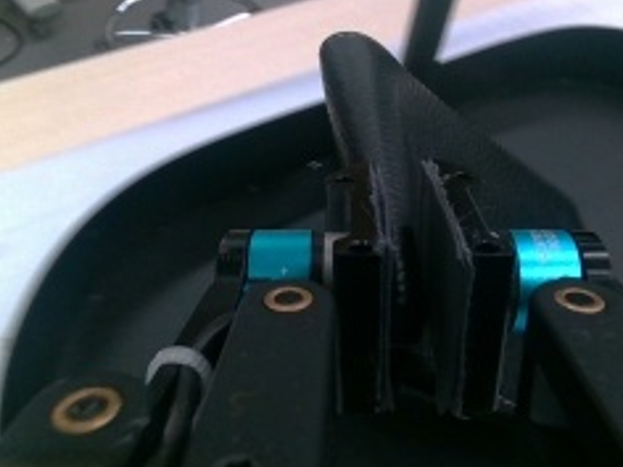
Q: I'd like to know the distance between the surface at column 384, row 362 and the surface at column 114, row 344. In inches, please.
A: 3.8 in.
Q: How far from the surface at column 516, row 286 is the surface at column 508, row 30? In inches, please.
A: 10.6 in.
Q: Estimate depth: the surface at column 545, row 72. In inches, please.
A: 9.3 in.
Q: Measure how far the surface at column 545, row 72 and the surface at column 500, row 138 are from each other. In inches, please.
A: 1.6 in.
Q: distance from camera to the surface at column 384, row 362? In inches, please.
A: 3.5 in.
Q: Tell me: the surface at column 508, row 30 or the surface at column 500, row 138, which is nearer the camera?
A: The surface at column 500, row 138.
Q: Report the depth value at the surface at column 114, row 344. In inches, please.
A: 6.3 in.
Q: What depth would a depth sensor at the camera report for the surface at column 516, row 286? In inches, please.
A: 3.3 in.
